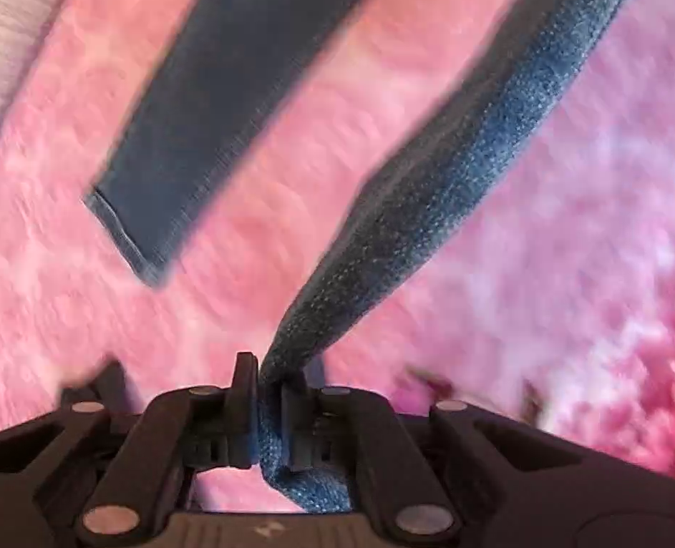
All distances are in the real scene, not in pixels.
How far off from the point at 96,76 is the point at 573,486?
0.625 metres

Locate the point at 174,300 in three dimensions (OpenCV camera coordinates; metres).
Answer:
(-0.142, 0.024, 0.459)

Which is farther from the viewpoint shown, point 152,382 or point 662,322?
point 152,382

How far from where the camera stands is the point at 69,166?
55.7 centimetres

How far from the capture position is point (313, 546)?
0.062m

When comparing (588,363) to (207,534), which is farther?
(588,363)

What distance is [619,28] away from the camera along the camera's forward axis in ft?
0.928

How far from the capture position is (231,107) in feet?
1.453

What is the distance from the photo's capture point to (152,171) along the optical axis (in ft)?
1.583

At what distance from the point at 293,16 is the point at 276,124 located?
0.097 meters

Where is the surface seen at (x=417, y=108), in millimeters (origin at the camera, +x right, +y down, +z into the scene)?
(58, -115, 365)

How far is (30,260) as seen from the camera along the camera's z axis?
57.8 centimetres

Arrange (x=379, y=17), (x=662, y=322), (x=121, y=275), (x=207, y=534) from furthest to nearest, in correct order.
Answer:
(x=121, y=275), (x=379, y=17), (x=662, y=322), (x=207, y=534)

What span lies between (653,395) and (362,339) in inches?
7.78

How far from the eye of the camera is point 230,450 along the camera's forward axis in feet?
0.329

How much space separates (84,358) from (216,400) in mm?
477

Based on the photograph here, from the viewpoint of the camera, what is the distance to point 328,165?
0.396 meters

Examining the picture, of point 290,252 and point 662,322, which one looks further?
point 290,252

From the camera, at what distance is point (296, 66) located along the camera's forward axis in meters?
0.415

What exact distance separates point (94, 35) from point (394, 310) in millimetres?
496

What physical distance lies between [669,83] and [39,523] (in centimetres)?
35.4

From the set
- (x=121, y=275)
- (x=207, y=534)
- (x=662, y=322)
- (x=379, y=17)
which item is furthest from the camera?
(x=121, y=275)

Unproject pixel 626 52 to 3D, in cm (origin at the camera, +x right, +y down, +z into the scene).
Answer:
(18.3, -13.2, 28.1)
